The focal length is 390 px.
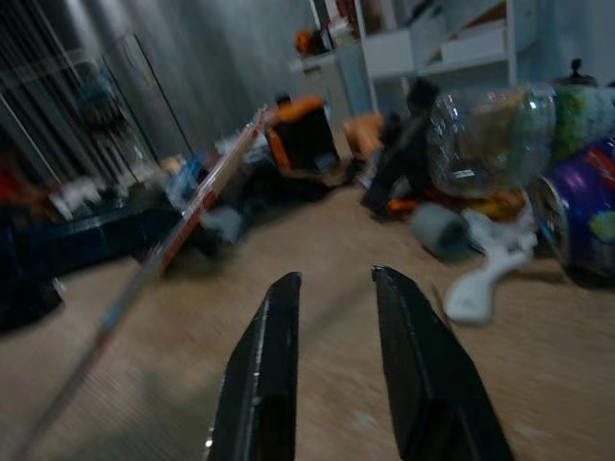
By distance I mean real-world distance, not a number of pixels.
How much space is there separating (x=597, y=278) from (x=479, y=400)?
0.565 feet

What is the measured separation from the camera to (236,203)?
1.280 ft

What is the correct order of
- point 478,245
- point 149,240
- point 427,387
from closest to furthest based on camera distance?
point 427,387 < point 149,240 < point 478,245

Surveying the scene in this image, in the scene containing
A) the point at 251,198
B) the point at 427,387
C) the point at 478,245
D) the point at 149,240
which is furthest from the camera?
the point at 251,198

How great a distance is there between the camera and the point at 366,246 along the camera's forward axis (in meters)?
0.281

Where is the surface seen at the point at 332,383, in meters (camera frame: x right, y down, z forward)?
(0.012, 0.078, 0.190)

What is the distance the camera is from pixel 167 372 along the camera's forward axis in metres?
0.243

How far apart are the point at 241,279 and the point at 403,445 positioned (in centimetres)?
24.3

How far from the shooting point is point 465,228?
0.771 ft

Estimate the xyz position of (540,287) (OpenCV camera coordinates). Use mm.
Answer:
(119, 32, 199)

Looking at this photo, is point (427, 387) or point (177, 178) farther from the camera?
point (177, 178)

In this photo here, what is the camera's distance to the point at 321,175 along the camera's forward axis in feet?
1.327

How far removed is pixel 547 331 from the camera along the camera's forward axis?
175 mm

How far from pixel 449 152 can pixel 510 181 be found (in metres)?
0.038

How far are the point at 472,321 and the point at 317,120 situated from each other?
0.278 meters

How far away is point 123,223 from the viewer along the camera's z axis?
0.607 feet

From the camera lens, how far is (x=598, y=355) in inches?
6.21

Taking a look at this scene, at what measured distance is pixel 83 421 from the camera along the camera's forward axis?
0.759ft

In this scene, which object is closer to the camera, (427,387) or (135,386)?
(427,387)

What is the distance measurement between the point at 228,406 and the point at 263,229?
300 mm

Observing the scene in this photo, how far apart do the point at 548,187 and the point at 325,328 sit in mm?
140

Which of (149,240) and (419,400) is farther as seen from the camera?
(149,240)

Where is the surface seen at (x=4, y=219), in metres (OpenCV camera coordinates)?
(-0.132, -0.002, 0.169)
